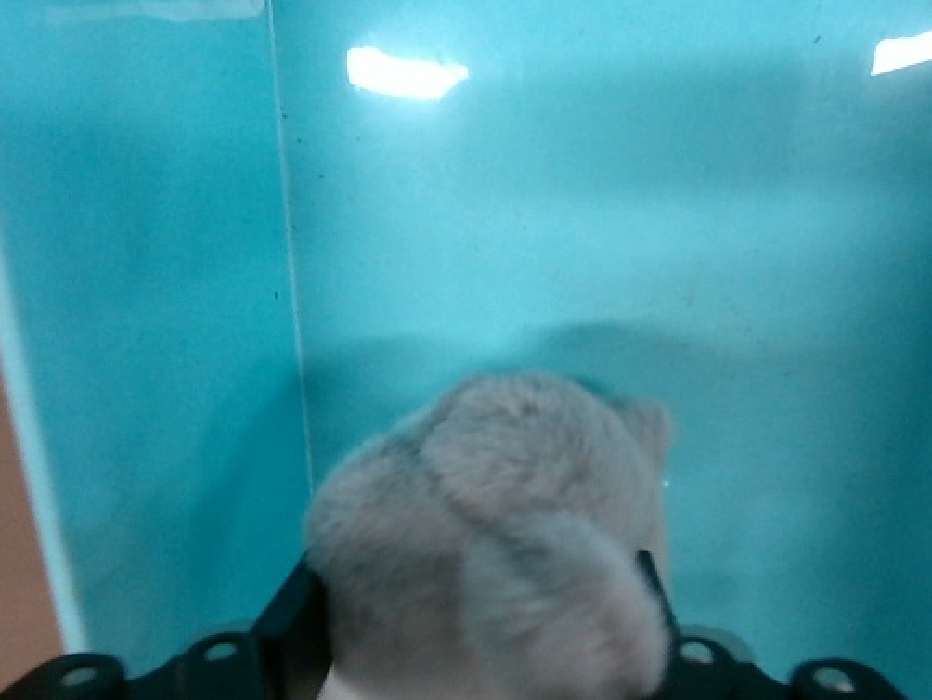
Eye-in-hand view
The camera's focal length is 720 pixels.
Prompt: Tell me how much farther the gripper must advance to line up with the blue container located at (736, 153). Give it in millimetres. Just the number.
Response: 39

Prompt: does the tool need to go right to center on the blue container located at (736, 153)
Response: Yes.

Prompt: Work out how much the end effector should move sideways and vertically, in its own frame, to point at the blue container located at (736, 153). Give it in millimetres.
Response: 68 to the right, then 109 up

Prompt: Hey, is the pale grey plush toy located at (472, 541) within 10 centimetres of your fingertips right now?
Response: Yes.

